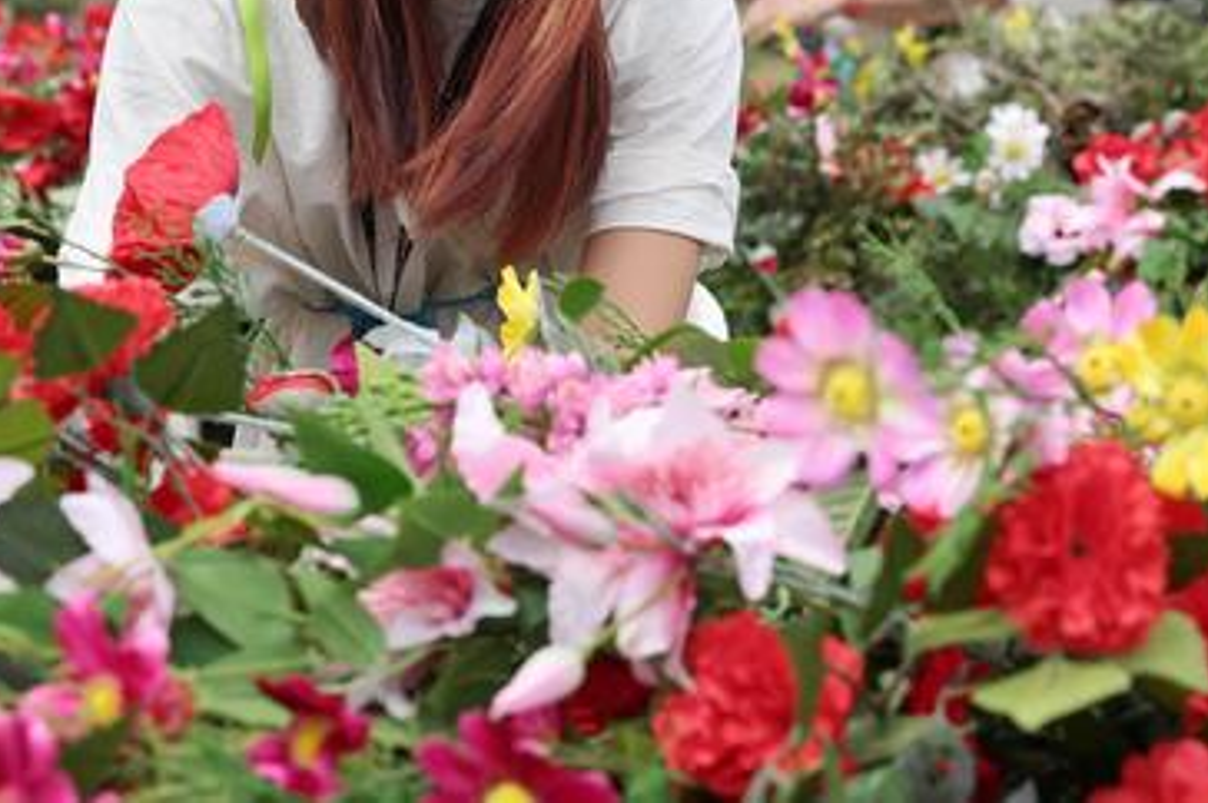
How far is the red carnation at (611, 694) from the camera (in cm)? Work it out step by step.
Edge pixels: (625, 661), (577, 735)
Physical span ≈ 4.0 cm
Apparent span = √((625 − 577)² + (735 − 661)²) = 88 px
Focal length ≈ 3010 px
Depth = focal length × physical span / apparent span = 3010 × 4.0 / 88 = 136.8 cm
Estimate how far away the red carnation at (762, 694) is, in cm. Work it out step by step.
Edge pixels: (781, 633), (709, 795)
Physical span ≈ 7.6 cm
Apparent span = √((781 − 709)² + (795 − 633)²) = 177 px
Depth = focal length × physical span / apparent span = 3010 × 7.6 / 177 = 129.2 cm
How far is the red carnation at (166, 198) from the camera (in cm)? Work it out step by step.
Edge pixels: (219, 106), (134, 275)
Physical span ≈ 12.3 cm
Apparent span = √((219 − 134)² + (275 − 106)²) = 189 px
Depth = focal length × physical span / apparent span = 3010 × 12.3 / 189 = 195.9 cm
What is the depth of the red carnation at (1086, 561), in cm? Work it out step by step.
Edge pixels: (1080, 443), (1080, 657)
Physical span ≈ 9.1 cm
Apparent span = 657 − 443 = 214 px
Depth = focal length × physical span / apparent span = 3010 × 9.1 / 214 = 128.0 cm
